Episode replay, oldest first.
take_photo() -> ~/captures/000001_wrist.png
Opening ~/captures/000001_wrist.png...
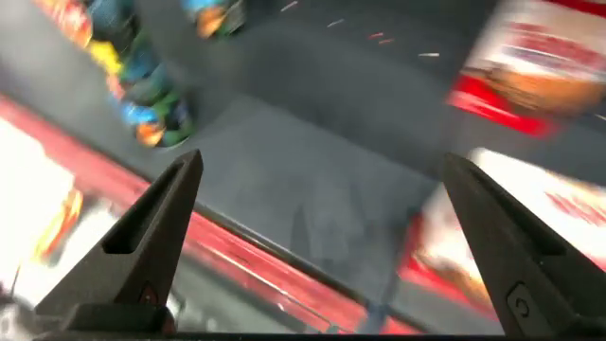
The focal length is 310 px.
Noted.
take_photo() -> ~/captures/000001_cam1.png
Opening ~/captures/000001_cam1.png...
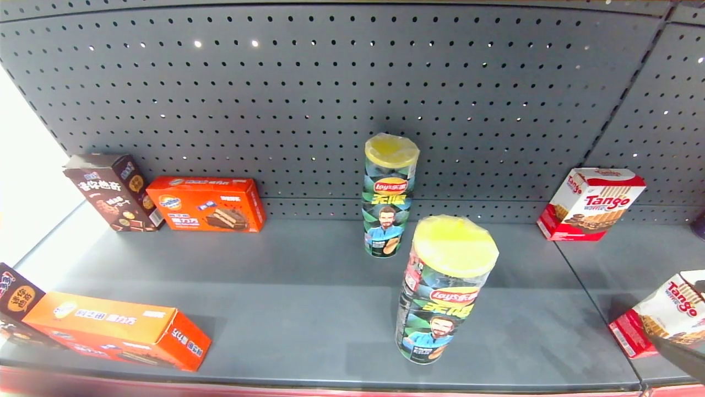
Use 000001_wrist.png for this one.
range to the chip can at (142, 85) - 255 mm
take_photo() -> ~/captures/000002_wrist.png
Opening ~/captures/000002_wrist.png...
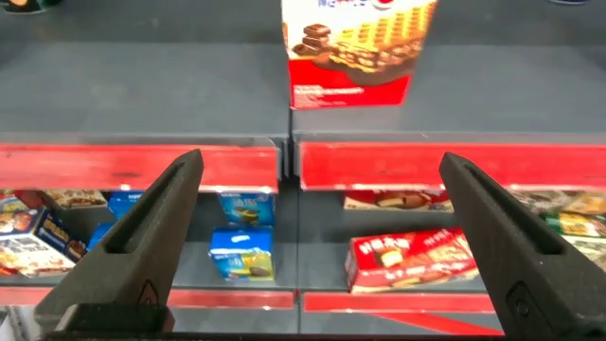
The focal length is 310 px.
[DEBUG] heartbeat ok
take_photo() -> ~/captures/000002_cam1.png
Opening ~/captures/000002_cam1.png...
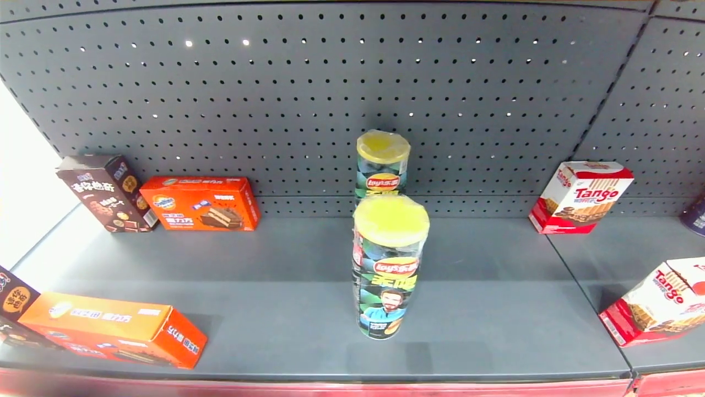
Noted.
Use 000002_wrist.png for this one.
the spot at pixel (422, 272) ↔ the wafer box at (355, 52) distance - 411 mm
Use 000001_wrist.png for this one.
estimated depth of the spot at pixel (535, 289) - 73 mm
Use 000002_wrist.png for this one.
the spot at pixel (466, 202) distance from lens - 105 mm
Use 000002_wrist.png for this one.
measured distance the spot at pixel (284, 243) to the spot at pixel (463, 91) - 451 mm
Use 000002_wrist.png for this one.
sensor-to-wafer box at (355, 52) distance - 222 mm
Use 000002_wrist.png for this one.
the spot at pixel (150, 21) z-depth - 359 mm
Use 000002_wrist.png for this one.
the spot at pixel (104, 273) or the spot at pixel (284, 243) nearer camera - The spot at pixel (104, 273)
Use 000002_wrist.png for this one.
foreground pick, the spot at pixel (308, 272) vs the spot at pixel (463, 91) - The spot at pixel (463, 91)
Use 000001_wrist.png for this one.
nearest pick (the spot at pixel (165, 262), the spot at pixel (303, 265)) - The spot at pixel (165, 262)
